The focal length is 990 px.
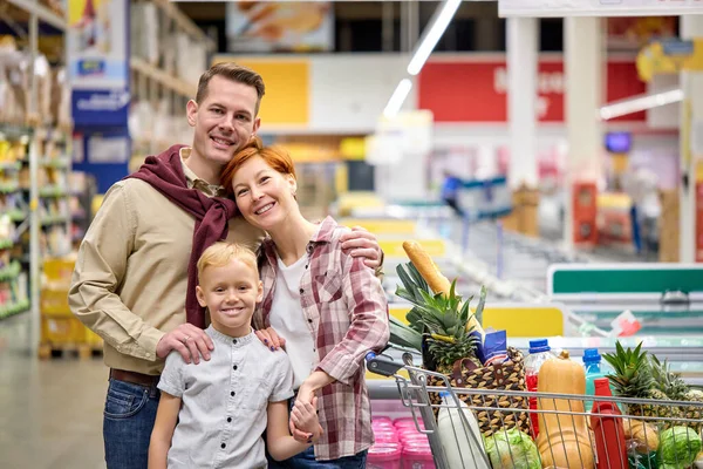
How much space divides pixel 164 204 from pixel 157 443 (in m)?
0.56

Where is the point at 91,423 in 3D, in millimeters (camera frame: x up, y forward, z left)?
(-1269, 6641, 1741)

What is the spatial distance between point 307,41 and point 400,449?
17146 mm

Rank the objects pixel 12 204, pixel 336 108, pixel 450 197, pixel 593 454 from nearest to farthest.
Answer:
1. pixel 593 454
2. pixel 450 197
3. pixel 12 204
4. pixel 336 108

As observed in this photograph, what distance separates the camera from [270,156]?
2.27m

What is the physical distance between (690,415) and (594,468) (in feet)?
0.78

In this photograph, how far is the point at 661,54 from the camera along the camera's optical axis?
474 inches

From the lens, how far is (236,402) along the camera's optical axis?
7.21ft

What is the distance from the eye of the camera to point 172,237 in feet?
7.72

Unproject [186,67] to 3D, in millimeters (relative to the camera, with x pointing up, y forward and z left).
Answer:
(3009, 17844, 2967)

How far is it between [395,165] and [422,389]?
23875mm

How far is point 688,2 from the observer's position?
2.93 meters

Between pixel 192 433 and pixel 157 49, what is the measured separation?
508 inches

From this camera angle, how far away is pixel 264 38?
64.0ft

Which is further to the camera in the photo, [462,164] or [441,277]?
[462,164]

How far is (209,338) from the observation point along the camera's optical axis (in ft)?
7.23

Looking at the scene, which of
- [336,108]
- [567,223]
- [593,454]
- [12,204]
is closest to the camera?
[593,454]

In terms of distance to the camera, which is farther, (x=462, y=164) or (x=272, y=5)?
(x=462, y=164)

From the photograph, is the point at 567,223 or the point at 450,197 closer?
the point at 450,197

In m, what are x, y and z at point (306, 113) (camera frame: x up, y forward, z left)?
(3.09, 25.19, 1.15)

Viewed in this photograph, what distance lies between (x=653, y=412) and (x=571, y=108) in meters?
16.4

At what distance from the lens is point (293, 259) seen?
2.31 meters

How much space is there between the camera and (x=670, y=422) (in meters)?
2.10
